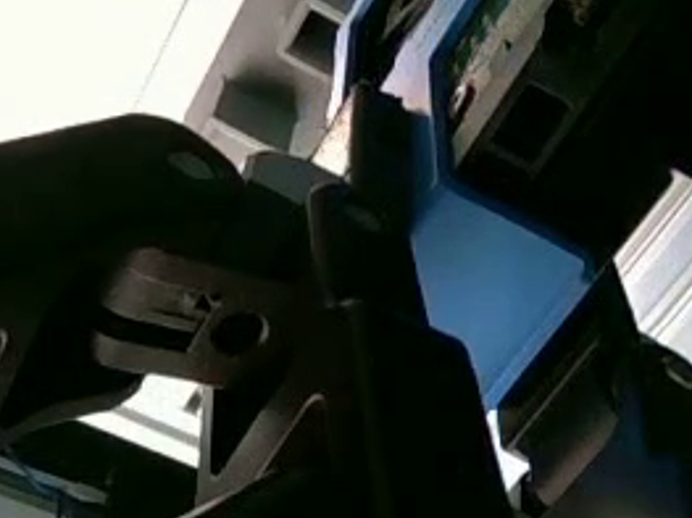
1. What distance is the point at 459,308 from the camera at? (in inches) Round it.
Maybe 5 inches.
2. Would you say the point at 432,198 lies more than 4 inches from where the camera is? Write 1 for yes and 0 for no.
1
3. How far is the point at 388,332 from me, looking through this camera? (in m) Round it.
Somewhere near 0.10 meters.
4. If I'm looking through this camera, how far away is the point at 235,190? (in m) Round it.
Looks like 0.11 meters.
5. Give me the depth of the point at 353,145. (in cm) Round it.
Roughly 14 centimeters from the viewpoint.
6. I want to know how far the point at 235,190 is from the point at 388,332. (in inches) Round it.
I get 1 inch.
